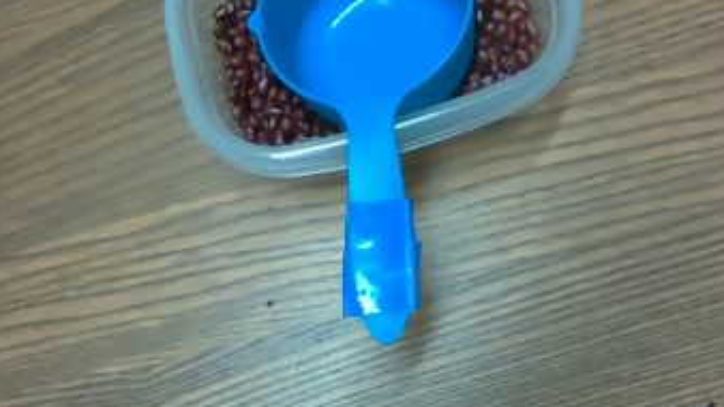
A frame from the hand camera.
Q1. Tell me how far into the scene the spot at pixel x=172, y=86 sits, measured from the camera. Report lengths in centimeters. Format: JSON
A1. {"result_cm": 35.2}

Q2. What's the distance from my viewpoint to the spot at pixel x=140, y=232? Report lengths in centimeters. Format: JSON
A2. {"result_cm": 33.8}

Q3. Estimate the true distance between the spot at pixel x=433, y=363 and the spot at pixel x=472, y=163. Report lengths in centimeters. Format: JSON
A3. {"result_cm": 9.4}

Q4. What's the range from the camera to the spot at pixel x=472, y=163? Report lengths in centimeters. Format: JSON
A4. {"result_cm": 33.0}

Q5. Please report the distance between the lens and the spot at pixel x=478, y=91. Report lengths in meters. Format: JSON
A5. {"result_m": 0.264}

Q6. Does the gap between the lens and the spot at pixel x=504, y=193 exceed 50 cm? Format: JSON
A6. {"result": false}

